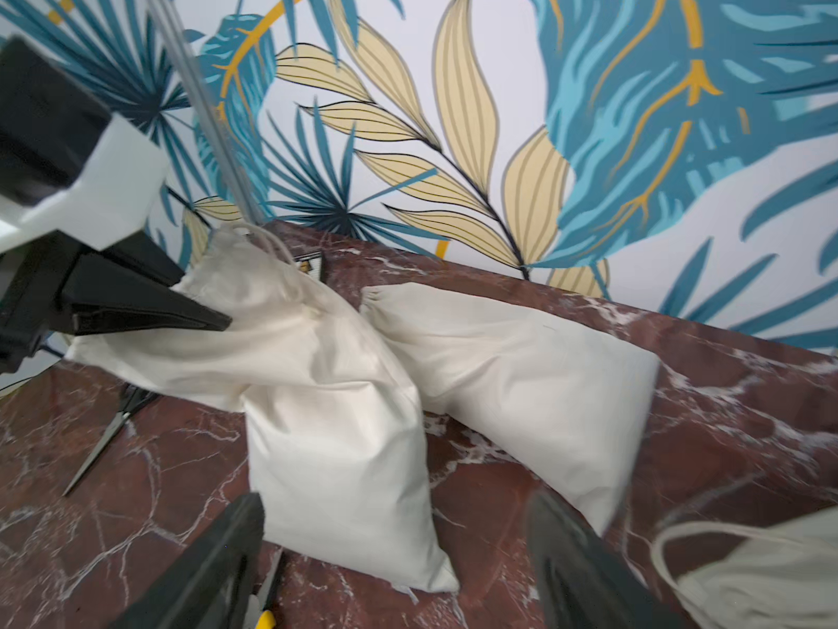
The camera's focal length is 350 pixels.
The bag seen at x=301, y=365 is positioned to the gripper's left.
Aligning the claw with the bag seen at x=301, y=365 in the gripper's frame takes 61 mm left and 46 mm down.
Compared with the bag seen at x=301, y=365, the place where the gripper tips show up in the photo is lower.
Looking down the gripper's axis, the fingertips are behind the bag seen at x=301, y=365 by 129 mm.
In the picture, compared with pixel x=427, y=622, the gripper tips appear higher.
